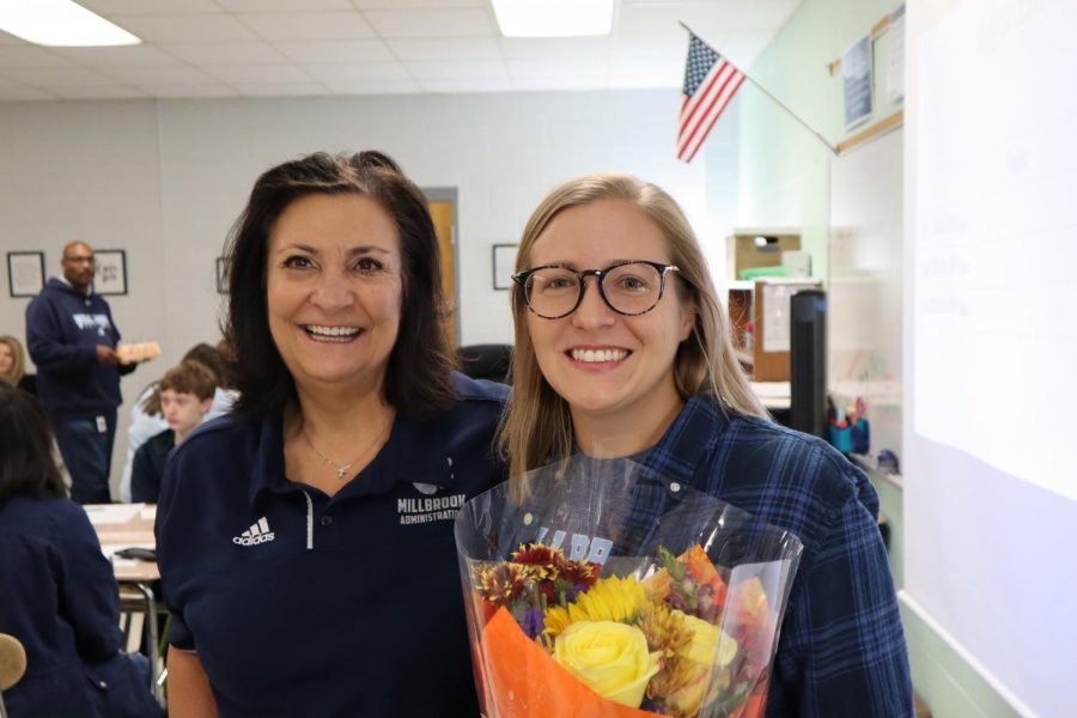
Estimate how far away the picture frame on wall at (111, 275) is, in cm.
753.5
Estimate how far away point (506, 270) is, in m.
7.43
